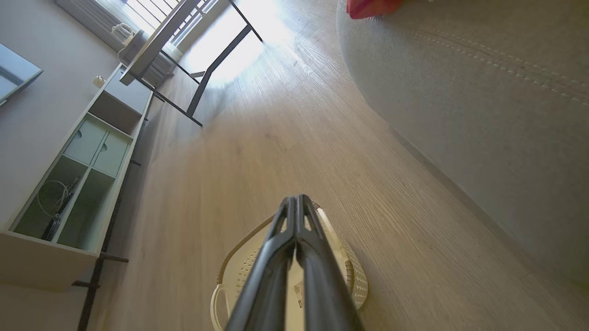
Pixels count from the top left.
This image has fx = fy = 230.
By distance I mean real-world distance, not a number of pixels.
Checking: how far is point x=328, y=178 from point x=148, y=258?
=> 38.1 in
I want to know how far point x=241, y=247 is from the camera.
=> 19.8 in
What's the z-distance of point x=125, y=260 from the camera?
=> 45.8 in
